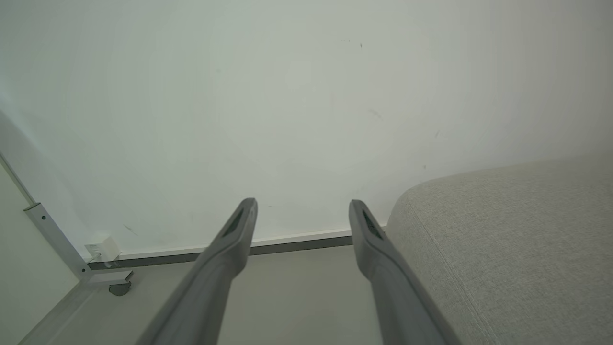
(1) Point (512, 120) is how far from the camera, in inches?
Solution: About 22.9 in from the camera.
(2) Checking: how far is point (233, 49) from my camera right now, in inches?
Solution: Estimated at 21.8 in.
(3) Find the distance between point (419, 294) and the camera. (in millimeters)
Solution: 67 mm, roughly.
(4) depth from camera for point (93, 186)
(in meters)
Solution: Close to 0.771 m.
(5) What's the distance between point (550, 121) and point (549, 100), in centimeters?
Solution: Roughly 5.7 cm in a straight line.
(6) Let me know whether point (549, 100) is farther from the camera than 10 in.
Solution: Yes
